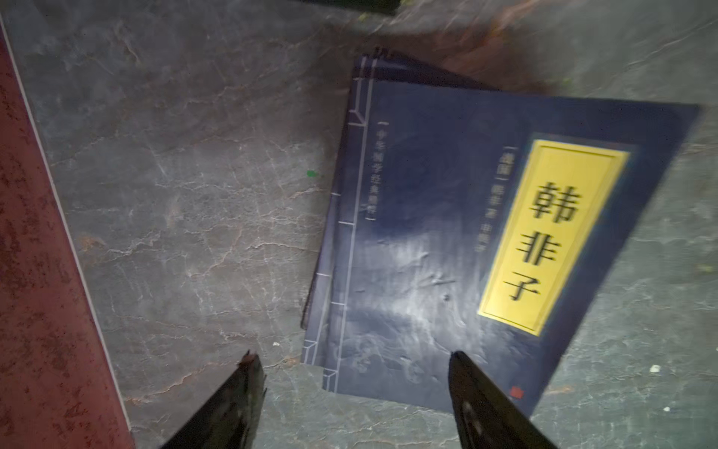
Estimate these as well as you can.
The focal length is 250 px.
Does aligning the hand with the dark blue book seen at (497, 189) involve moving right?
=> yes
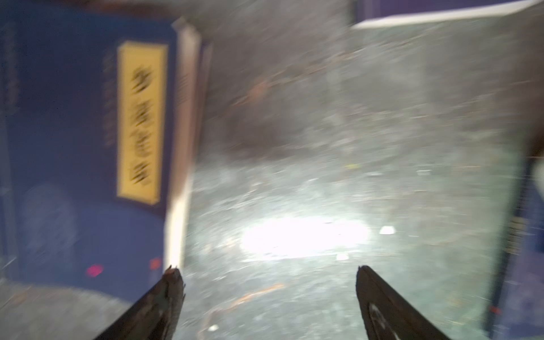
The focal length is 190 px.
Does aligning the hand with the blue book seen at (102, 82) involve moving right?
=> no
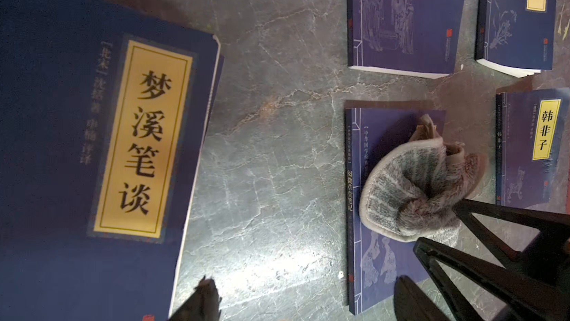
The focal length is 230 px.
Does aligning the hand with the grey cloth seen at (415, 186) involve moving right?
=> yes
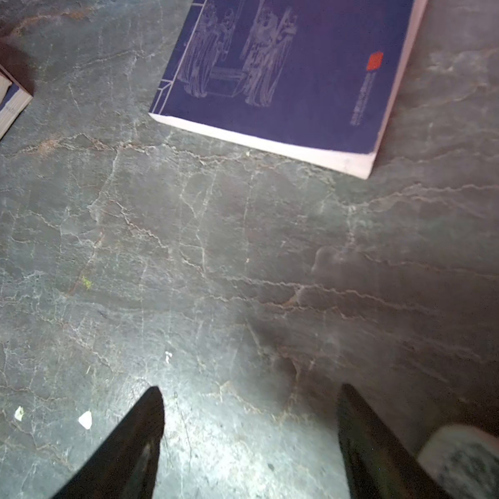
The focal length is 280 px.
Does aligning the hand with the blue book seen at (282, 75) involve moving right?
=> yes
